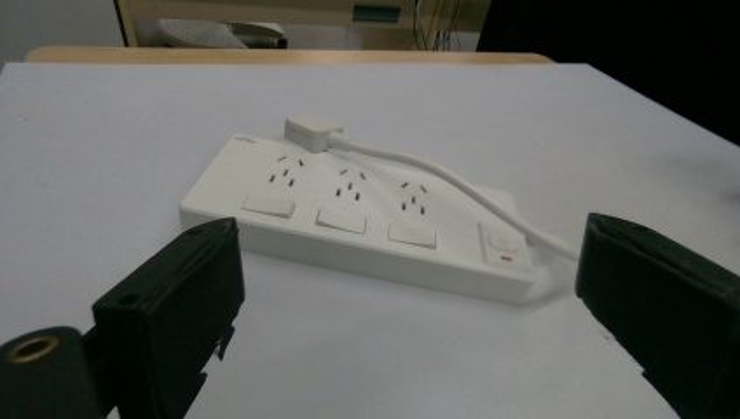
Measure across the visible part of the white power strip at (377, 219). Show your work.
Real span ≈ 20.9 cm
Edge pixels: (198, 182), (526, 250)
Span in pixels = √((526 - 198)² + (250 - 182)²) = 335 px
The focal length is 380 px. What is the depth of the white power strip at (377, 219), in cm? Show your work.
Distance = focal length · real span / span in pixels = 380 · 20.9 / 335 = 23.7 cm
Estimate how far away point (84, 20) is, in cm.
116.9
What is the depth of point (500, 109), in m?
0.461
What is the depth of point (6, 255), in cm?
20.1
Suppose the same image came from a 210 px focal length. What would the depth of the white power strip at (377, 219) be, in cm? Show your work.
Distance = focal length · real span / span in pixels = 210 · 20.9 / 335 = 13.1 cm
